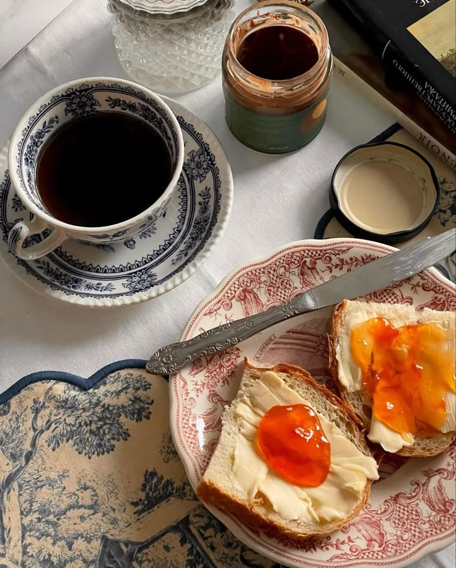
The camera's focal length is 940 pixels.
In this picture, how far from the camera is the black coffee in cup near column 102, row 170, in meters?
about 0.563 meters
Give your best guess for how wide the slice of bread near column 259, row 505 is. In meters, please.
about 0.086 meters
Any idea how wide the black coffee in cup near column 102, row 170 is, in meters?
about 0.080 meters
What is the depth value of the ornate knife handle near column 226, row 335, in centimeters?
about 53.8 centimeters
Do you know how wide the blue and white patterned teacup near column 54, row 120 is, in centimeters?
about 9.6 centimeters
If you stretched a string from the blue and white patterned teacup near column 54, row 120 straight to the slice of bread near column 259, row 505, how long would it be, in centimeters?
about 24.9 centimeters
